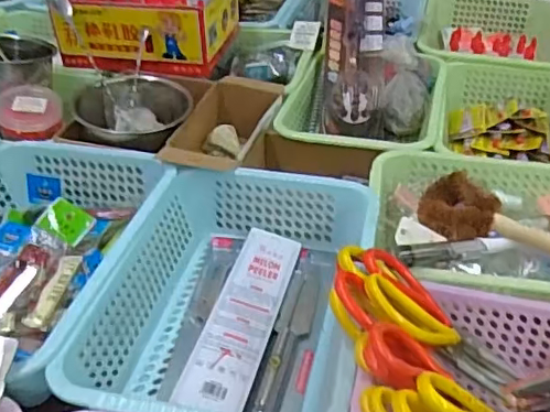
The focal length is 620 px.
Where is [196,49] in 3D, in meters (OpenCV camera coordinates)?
(-0.118, -0.238, 0.943)

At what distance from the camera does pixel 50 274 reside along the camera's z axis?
672 mm

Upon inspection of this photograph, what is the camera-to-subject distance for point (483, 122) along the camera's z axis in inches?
38.45

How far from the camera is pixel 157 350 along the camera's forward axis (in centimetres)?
63.9

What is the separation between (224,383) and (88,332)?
131mm

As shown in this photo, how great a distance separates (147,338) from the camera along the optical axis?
25.33 inches

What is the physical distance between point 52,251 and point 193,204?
17.0cm

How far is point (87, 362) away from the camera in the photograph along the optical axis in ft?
1.835

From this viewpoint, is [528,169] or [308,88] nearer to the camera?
[528,169]

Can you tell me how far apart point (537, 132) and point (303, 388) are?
0.573 meters

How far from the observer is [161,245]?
701 millimetres

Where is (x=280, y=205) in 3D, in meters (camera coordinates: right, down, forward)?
(0.007, -0.001, 0.756)

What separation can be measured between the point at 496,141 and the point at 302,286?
1.387 ft

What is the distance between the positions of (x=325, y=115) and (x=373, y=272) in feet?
1.484

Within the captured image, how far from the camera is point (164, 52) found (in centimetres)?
96.0

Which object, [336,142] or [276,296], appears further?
[336,142]

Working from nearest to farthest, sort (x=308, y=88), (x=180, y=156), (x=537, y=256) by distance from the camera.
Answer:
(x=537, y=256) < (x=180, y=156) < (x=308, y=88)

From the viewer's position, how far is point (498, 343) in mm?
601

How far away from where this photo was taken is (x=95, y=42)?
97.1 cm

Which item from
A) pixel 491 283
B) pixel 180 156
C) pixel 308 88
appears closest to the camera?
pixel 491 283

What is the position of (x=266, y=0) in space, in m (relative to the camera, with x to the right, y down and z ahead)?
(-0.019, -0.444, 1.339)

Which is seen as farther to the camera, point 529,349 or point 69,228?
point 69,228

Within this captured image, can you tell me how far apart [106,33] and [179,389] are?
61.3 cm
